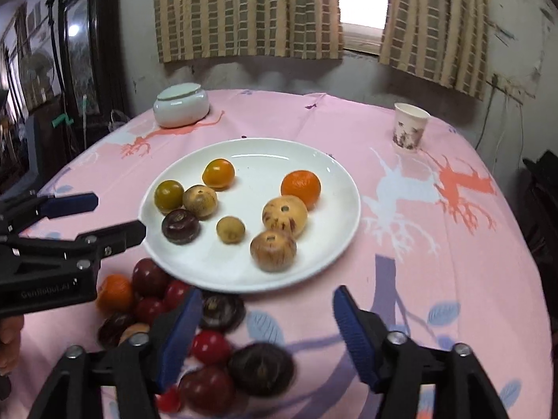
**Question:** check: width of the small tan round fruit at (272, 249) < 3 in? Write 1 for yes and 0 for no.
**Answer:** 1

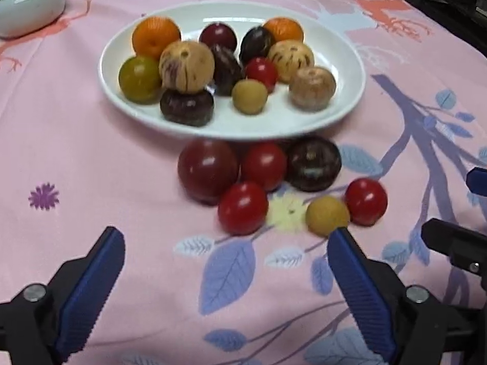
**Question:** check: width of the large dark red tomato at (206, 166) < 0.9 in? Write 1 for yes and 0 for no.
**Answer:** 0

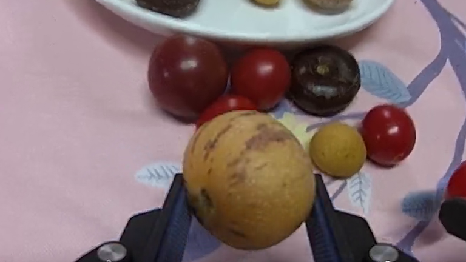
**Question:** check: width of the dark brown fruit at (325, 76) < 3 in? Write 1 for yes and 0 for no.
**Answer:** 1

